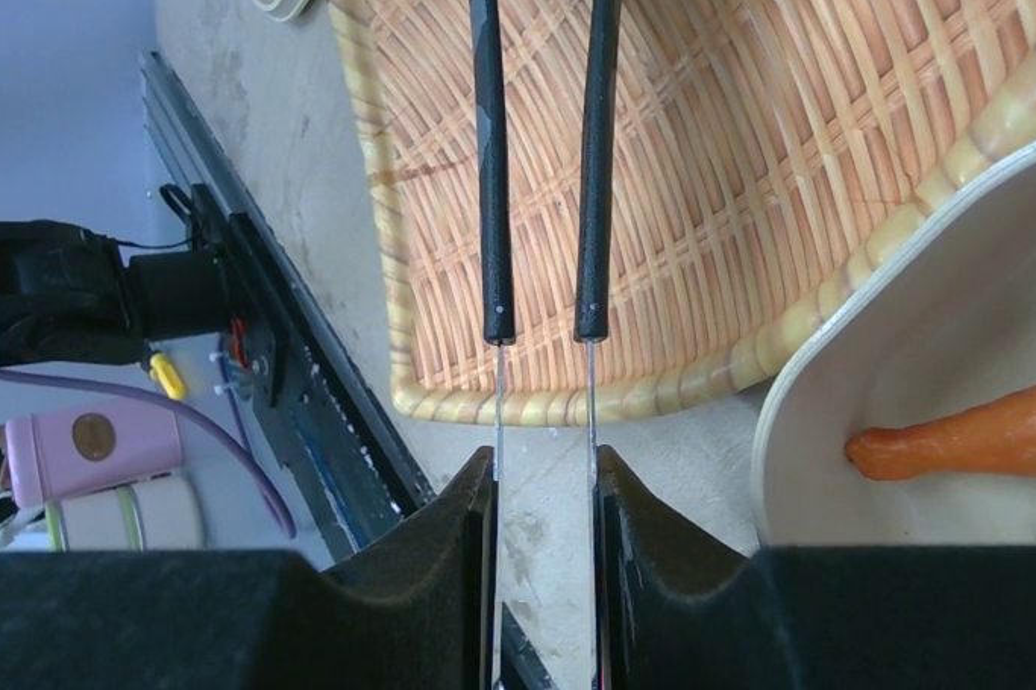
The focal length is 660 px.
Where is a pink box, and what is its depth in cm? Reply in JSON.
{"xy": [90, 448], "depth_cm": 70.5}
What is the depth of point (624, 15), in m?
0.162
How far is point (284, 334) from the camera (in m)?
0.426
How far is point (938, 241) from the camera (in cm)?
8.5
